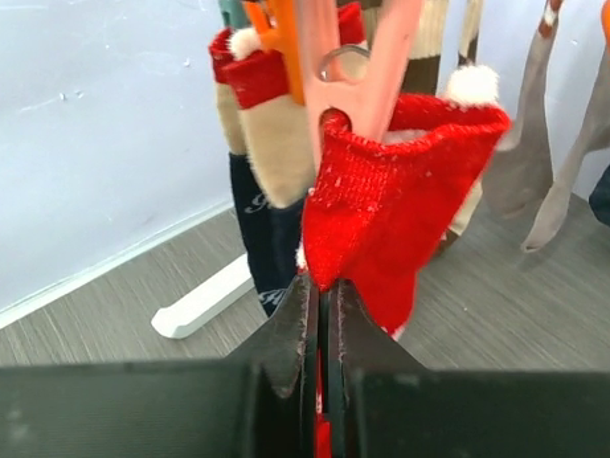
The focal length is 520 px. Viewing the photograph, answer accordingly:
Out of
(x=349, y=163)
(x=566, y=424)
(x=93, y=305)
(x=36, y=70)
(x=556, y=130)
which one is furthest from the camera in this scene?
(x=556, y=130)

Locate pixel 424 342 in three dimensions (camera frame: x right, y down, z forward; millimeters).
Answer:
(112, 107, 482)

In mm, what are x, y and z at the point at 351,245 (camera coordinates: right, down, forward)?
(11, 4, 121)

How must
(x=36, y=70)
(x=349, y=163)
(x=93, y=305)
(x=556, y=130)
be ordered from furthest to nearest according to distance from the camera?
1. (x=556, y=130)
2. (x=93, y=305)
3. (x=36, y=70)
4. (x=349, y=163)

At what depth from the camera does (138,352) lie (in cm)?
50.6

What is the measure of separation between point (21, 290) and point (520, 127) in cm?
56.8

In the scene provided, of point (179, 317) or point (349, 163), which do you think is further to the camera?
point (179, 317)

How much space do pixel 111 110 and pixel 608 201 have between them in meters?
0.495

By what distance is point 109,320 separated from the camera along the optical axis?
1.759ft

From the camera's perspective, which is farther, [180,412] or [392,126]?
[392,126]

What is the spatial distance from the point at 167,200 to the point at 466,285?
380 millimetres

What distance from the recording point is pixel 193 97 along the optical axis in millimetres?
606

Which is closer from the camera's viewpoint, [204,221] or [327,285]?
[327,285]

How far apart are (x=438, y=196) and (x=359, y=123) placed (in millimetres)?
29

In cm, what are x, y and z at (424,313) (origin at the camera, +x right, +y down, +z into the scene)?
(11.8, 8.3, 50.5)

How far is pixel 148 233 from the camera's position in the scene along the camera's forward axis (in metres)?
0.677

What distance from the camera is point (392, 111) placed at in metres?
0.121

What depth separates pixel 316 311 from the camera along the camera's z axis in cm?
11.4

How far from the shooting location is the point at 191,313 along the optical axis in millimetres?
509

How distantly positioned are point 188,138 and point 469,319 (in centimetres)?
38.5

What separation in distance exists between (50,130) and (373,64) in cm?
50.9

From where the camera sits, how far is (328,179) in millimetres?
117

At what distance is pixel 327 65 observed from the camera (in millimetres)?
115
